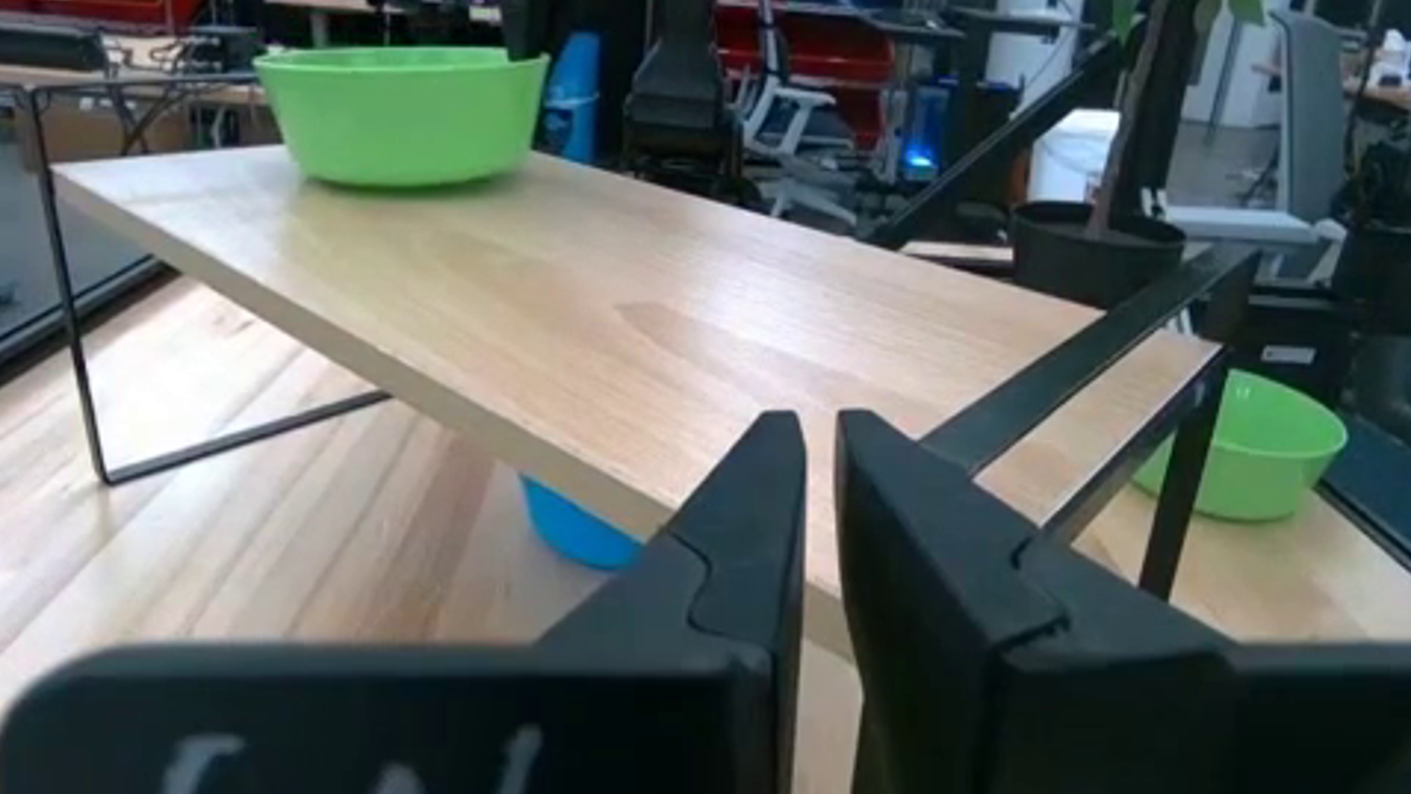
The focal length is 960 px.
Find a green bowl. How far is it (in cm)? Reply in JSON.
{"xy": [397, 113], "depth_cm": 36.4}
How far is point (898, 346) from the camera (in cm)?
27.4
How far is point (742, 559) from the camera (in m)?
0.071
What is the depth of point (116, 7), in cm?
356.9
